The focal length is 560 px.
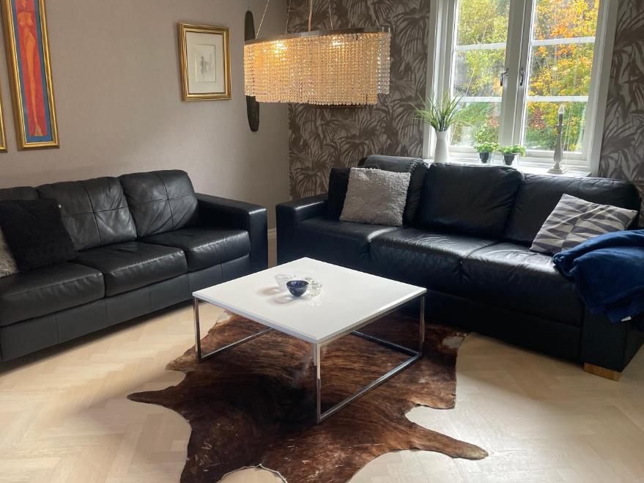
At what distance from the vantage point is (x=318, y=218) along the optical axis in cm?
433

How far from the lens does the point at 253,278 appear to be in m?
3.16

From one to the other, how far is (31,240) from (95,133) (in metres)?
1.16

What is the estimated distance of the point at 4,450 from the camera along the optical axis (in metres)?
2.31

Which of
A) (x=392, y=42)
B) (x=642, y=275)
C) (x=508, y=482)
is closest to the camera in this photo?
(x=508, y=482)

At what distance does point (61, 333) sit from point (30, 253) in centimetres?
51

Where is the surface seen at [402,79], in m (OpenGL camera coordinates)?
(0.67, 1.35, -4.65)

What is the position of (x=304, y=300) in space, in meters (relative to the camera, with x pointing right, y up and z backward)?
(-0.09, -0.30, -2.83)

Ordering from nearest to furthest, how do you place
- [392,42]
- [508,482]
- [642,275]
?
[508,482] < [642,275] < [392,42]

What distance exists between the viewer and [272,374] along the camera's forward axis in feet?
9.73

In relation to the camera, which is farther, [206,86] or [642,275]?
[206,86]

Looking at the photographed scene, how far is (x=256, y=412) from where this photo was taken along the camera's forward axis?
2607 millimetres

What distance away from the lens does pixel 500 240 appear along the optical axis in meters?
3.79

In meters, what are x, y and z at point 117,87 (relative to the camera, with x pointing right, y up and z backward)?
(-1.54, 1.16, -4.11)

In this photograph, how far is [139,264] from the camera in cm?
339

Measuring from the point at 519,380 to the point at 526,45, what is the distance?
8.16ft

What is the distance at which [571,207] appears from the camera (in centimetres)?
344

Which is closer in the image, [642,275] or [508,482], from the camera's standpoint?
[508,482]

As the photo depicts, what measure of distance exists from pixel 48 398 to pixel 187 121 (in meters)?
2.64

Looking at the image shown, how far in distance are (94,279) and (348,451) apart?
1.78 metres

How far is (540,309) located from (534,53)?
205 centimetres

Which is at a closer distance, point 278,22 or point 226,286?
point 226,286

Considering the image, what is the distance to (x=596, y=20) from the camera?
12.4 feet
